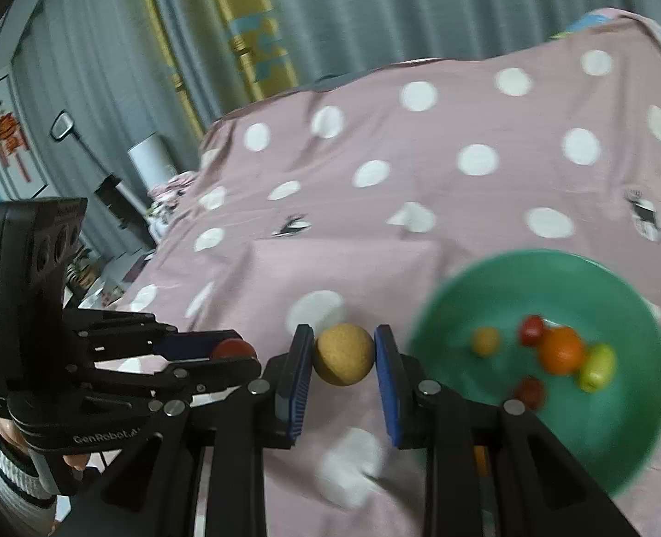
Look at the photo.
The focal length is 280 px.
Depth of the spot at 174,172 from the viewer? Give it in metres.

1.121 metres.

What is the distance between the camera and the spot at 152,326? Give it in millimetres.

153 millimetres.

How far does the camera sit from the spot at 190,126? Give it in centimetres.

108.1 centimetres.

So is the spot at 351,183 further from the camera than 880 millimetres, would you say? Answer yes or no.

No.

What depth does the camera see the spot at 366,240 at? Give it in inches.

13.5 inches.

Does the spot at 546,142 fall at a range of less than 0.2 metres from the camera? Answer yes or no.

No.

